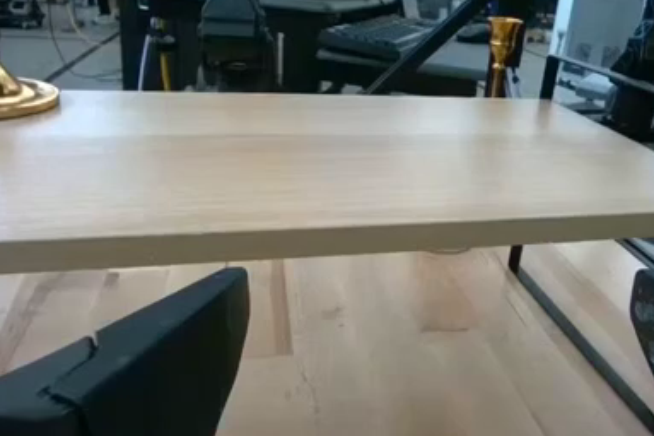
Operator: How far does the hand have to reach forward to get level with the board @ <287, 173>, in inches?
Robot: approx. 5.1 inches
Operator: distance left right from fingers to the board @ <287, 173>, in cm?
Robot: left: 5.6 centimetres
